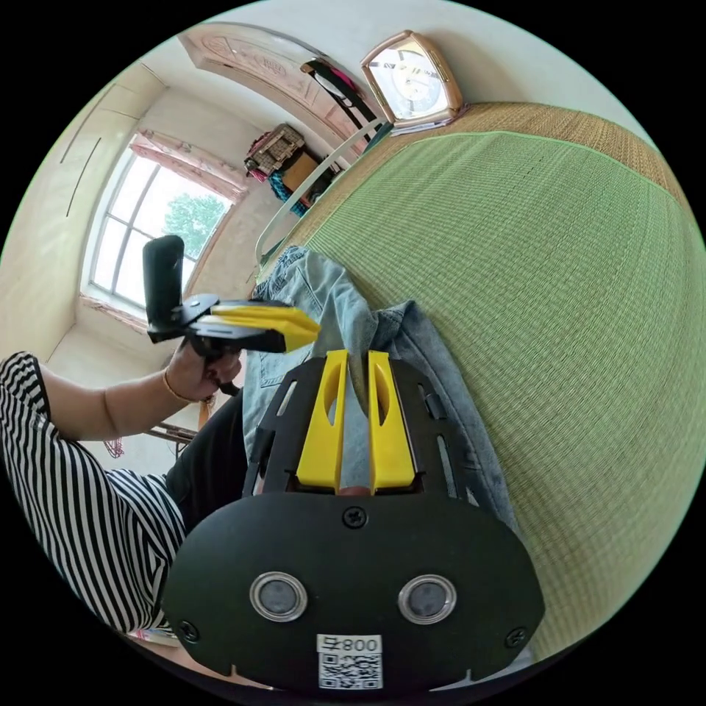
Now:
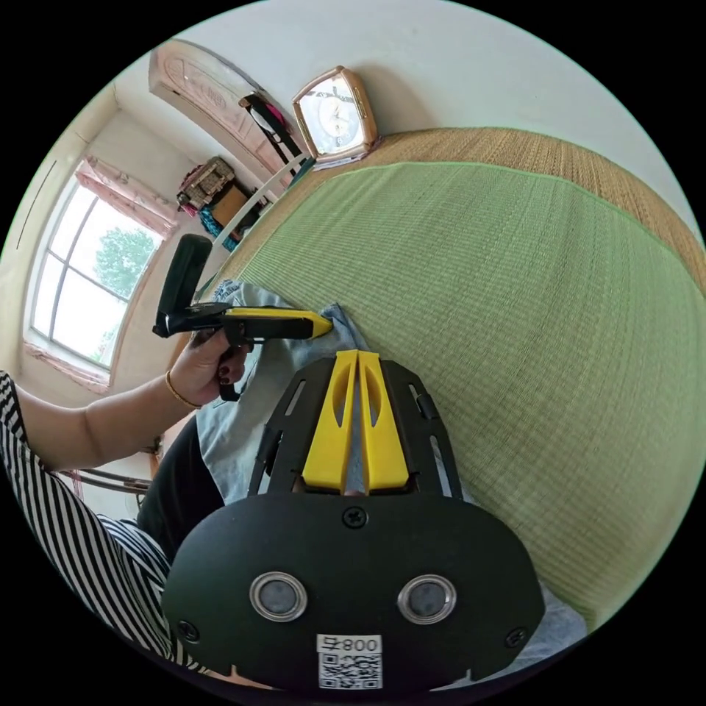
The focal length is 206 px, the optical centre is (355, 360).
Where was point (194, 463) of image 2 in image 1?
[234, 437]
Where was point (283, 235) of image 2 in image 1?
[358, 201]
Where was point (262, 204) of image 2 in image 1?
[334, 171]
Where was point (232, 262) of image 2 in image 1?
[301, 228]
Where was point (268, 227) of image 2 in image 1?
[342, 192]
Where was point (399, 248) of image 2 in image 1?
[510, 228]
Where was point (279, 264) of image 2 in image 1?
[353, 231]
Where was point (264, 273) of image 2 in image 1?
[335, 240]
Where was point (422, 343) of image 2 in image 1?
[536, 370]
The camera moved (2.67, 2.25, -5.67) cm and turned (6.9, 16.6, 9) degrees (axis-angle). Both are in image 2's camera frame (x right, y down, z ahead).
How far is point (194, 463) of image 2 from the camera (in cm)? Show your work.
Match in image 1: (234, 437)
Lens distortion: too large to triangulate
Estimated depth ≈ 29.2 cm
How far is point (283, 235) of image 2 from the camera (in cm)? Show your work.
Match in image 1: (358, 201)
Lens distortion: too large to triangulate
Estimated depth ≈ 49.7 cm
